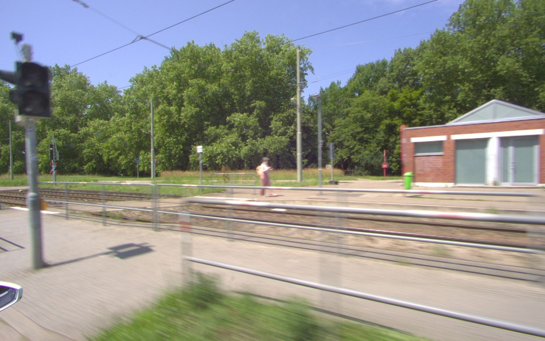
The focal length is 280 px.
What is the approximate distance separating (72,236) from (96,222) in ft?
4.31

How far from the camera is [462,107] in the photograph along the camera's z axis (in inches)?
1380

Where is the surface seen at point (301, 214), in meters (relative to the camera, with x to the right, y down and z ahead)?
(0.90, 1.31, 8.84)

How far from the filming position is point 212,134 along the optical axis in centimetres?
4502

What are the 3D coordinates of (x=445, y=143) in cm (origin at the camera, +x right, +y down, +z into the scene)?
(952, -145, 1563)

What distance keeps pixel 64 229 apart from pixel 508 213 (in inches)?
453

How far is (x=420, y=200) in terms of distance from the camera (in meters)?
10.5

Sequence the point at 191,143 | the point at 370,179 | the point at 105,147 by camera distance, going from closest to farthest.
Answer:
1. the point at 370,179
2. the point at 191,143
3. the point at 105,147

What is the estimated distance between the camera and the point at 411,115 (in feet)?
122

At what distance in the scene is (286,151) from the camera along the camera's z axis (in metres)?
42.2

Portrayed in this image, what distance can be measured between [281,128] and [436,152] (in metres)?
29.0

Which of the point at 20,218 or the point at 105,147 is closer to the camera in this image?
the point at 20,218

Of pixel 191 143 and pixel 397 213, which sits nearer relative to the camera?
pixel 397 213

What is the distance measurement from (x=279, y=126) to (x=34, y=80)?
131 feet

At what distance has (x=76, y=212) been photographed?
948 centimetres

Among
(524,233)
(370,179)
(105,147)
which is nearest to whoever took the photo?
(524,233)

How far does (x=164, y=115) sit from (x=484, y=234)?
146ft

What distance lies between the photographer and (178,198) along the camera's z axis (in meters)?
13.5

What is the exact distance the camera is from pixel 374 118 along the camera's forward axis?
4326 centimetres

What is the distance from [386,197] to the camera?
1154cm

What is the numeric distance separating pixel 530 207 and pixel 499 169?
7429 millimetres

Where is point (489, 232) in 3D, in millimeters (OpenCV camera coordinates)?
(4757, 1315, 6180)

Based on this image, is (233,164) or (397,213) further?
(233,164)
